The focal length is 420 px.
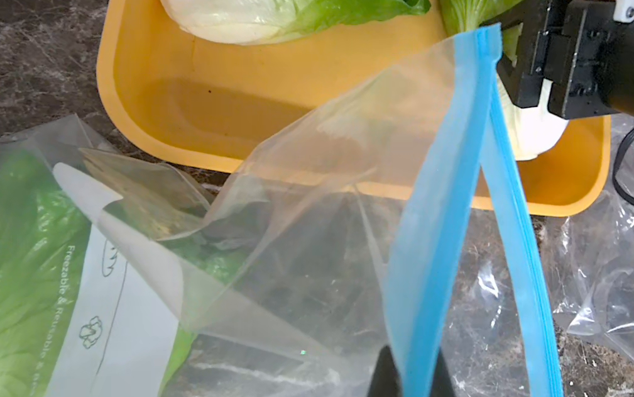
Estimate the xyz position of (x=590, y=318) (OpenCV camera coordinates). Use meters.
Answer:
(0.251, 0.104, 0.363)

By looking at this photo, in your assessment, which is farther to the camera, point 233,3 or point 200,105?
point 200,105

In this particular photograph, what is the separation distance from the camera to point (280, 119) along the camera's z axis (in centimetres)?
32.9

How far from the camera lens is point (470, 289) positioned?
349 millimetres

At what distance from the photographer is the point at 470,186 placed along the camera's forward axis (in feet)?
0.266

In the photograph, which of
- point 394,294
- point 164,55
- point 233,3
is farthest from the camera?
point 164,55

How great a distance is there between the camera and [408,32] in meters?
0.342

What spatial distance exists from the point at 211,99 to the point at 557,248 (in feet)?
1.044

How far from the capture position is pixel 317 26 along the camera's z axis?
0.285 metres

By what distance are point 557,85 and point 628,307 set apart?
0.872 feet

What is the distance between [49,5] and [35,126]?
79 mm

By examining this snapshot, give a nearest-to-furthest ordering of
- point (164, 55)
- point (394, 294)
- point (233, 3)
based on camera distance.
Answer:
point (394, 294) < point (233, 3) < point (164, 55)

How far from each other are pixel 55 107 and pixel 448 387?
318 mm

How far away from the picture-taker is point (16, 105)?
1.030 feet

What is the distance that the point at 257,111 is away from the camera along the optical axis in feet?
1.075

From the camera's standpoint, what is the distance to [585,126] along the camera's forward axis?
0.310 metres

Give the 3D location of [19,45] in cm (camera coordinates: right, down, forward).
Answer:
(-19.1, -9.8, 31.5)

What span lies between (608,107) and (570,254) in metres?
0.182

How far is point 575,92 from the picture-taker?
215mm

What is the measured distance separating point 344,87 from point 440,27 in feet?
0.343

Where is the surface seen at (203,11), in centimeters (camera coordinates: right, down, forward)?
(-7.0, -11.2, 27.6)

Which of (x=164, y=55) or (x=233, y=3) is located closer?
(x=233, y=3)
